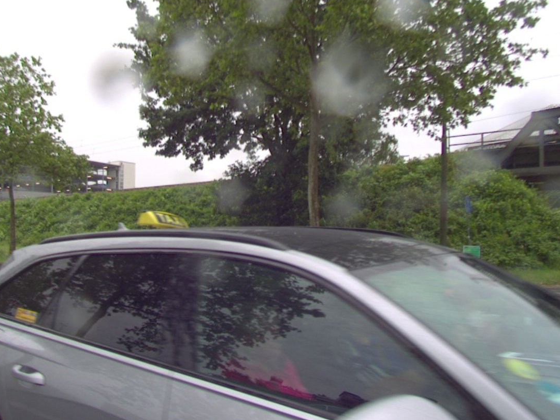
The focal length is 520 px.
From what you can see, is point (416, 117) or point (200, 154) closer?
point (416, 117)

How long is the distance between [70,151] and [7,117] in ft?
11.6

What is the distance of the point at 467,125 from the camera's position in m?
15.3

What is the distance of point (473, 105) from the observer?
1606 centimetres

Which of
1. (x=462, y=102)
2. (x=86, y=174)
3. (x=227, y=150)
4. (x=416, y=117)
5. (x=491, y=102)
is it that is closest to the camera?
(x=462, y=102)

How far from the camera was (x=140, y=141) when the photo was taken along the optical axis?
27806 mm

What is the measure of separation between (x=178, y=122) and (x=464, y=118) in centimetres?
1540

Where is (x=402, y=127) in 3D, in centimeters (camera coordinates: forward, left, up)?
(1892, -421, 282)

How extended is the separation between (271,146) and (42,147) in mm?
11605

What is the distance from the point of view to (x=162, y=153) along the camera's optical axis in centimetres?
2851

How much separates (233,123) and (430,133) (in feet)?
31.8

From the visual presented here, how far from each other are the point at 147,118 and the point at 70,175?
5.47 meters

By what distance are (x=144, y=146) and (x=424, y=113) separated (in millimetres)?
16055

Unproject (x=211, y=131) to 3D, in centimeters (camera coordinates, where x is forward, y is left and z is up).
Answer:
(2346, 315, 348)

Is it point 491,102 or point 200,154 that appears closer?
point 491,102

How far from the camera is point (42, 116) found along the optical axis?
2549 centimetres

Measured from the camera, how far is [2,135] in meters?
26.8

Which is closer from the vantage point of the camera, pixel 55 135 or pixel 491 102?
pixel 491 102

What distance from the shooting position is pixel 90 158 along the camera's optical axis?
28249mm

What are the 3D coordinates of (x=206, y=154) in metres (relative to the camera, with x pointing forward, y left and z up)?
(25.18, 3.63, 2.67)

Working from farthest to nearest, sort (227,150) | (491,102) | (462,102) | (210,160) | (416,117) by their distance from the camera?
(210,160) > (227,150) > (416,117) > (491,102) > (462,102)

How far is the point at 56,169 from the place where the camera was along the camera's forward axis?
25.6m

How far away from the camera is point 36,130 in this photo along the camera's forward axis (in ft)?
82.8
